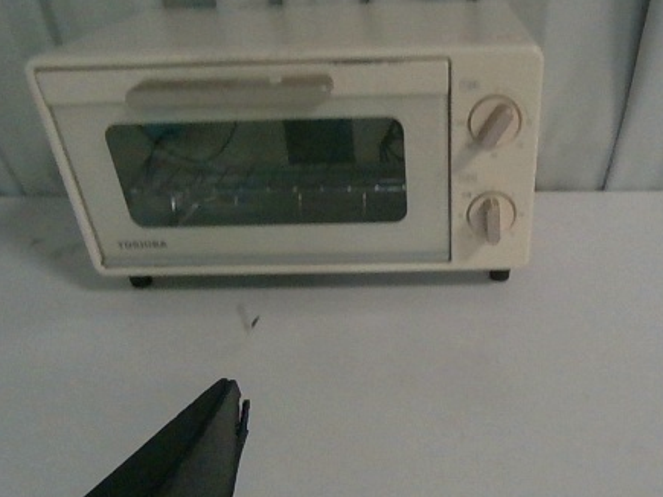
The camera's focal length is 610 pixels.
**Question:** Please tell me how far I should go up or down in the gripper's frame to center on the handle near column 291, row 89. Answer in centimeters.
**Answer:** down by 4.7

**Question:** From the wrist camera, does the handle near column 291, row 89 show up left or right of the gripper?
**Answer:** left

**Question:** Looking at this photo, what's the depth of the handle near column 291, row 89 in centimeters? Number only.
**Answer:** 42.7

